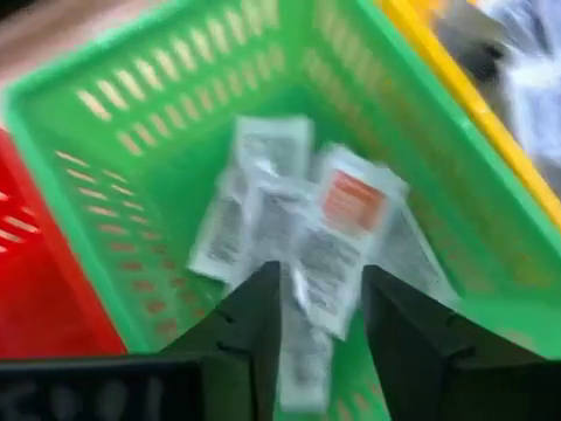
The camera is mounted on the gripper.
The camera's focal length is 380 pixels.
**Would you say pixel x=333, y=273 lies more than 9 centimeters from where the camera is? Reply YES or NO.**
YES

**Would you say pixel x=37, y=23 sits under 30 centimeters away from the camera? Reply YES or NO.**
YES

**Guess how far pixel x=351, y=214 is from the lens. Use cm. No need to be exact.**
The camera is 14 centimeters from pixel x=351, y=214.

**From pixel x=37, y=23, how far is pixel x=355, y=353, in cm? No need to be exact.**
About 21 centimeters, straight-line.

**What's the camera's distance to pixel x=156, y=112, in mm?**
Close to 147 millimeters.

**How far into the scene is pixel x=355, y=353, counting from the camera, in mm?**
Depth: 145 millimeters.

